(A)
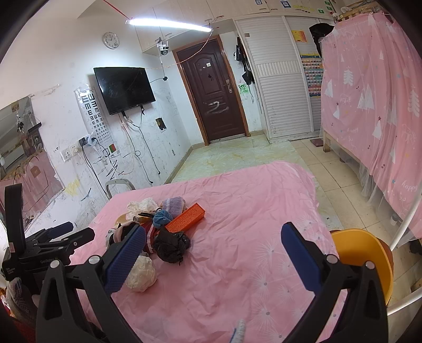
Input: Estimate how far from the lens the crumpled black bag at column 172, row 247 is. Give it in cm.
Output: The crumpled black bag at column 172, row 247 sits 20.1 cm from the camera.
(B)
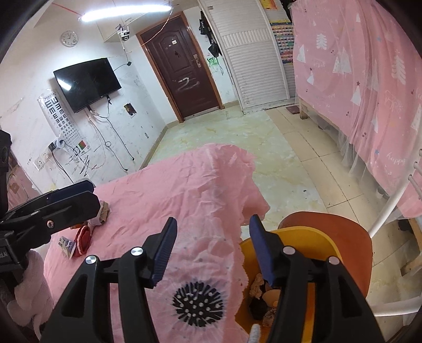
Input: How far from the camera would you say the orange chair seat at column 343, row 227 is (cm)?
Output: The range from the camera to the orange chair seat at column 343, row 227 is 38.5 cm.
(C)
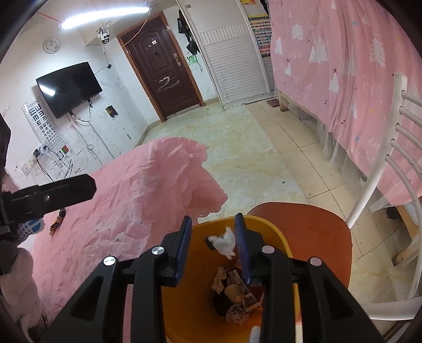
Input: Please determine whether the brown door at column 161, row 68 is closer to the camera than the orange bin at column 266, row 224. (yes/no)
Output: no
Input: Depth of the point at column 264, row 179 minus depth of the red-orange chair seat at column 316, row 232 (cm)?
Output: Measured from the camera, the point at column 264, row 179 sits behind the red-orange chair seat at column 316, row 232 by 77.2 cm.
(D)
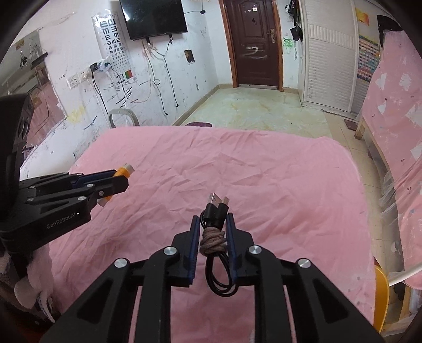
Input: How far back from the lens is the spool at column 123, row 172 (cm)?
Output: Relative to the camera, the spool at column 123, row 172 sits at a depth of 16.1 cm.
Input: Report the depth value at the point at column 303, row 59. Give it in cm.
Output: The camera depth at the point at column 303, row 59 is 144.5 cm.
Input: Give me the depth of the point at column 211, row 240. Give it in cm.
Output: The depth of the point at column 211, row 240 is 10.7 cm.
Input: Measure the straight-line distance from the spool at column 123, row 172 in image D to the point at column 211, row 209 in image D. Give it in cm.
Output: Measured in 3D, the distance from the spool at column 123, row 172 in image D to the point at column 211, row 209 in image D is 11.0 cm.
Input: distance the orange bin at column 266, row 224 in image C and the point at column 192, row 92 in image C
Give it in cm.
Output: In the real scene, the orange bin at column 266, row 224 in image C and the point at column 192, row 92 in image C are separated by 293.3 cm, point to point.
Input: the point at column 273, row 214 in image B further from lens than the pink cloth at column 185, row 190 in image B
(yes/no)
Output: yes
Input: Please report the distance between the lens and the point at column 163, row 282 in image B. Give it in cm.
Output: Along the camera's viewing axis, the point at column 163, row 282 in image B is 14.6 cm out.
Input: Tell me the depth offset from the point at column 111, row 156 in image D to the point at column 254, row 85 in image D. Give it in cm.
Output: The depth gap between the point at column 111, row 156 in image D and the farther point at column 254, row 85 in image D is 218.1 cm.
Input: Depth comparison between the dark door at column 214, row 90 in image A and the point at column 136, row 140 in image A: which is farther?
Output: Of the dark door at column 214, row 90 in image A and the point at column 136, row 140 in image A, the one sitting further away is the dark door at column 214, row 90 in image A.
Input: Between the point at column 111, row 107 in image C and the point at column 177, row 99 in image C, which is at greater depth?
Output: Depth comparison of the point at column 111, row 107 in image C and the point at column 177, row 99 in image C: the farther is the point at column 177, row 99 in image C.
